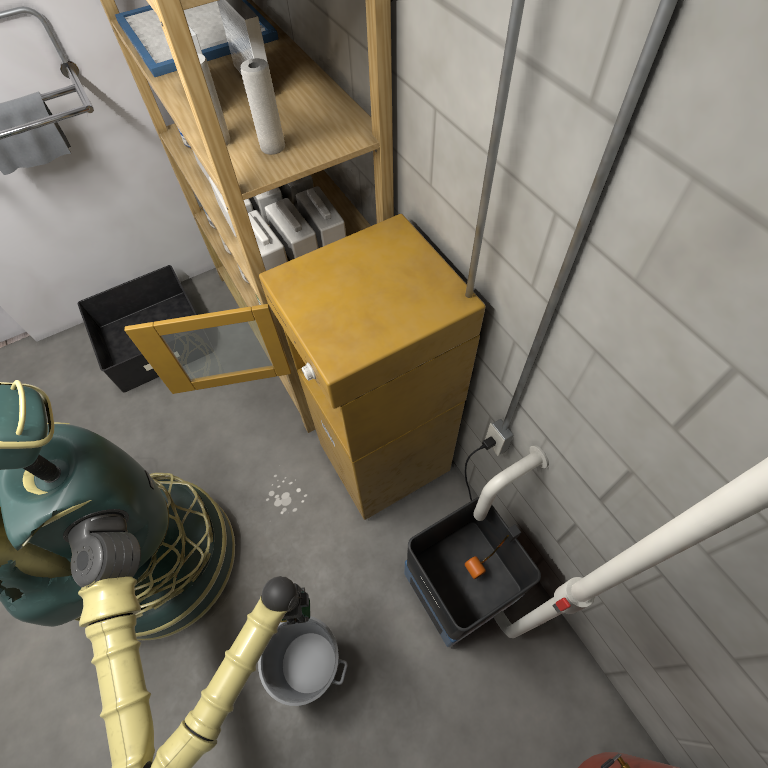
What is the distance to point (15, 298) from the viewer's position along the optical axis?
2.360 meters

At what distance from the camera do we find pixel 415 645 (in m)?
1.822

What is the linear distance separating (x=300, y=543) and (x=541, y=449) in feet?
3.534

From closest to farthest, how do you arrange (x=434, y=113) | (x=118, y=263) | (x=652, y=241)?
(x=652, y=241), (x=434, y=113), (x=118, y=263)

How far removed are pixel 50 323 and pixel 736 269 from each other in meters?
2.838

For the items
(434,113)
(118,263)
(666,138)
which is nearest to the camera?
(666,138)

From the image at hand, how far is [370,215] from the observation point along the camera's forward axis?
173.6cm

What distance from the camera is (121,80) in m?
1.941

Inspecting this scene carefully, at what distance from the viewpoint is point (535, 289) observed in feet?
3.604

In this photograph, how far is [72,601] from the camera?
1406 millimetres

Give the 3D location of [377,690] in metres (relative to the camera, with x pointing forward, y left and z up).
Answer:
(1.754, 0.022, -1.051)

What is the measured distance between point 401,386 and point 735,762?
1241mm

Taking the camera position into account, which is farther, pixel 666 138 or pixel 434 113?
pixel 434 113

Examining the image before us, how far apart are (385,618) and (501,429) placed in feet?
2.851

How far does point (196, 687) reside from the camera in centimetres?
177.4

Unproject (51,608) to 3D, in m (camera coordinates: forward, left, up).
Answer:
(1.378, 0.896, -0.605)

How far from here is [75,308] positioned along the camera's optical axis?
100.75 inches

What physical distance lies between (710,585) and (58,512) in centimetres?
145.2

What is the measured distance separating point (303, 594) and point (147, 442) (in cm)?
125.5

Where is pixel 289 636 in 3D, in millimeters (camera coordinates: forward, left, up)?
(1788, 330, -883)

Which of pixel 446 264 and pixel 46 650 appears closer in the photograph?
pixel 446 264

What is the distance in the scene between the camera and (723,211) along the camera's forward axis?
66.1 cm

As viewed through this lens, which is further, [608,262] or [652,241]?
[608,262]
